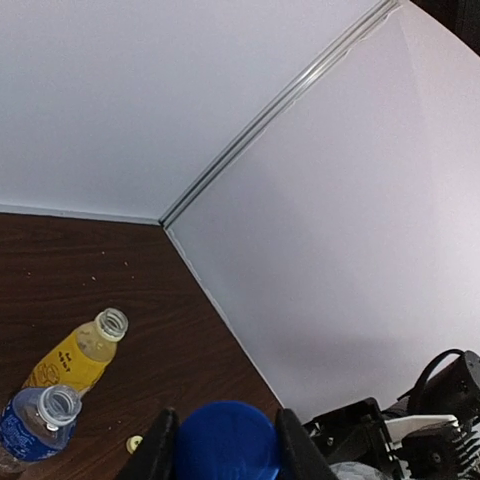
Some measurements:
Q1. Were the blue cap seen at (226, 440) and the bottle seen at (77, 362) swapped, would the camera then see the blue cap seen at (226, 440) to the left or right of the bottle seen at (77, 362)?
A1. left

Q2. Would tapping the bottle seen at (77, 362) from the right move it closer to the middle of the image?
A2. no

Q3. If the rule is 'grab the blue cap seen at (226, 440) unless it is farther from the camera than the bottle seen at (77, 362)', should the blue cap seen at (226, 440) be grabbed?
A3. yes

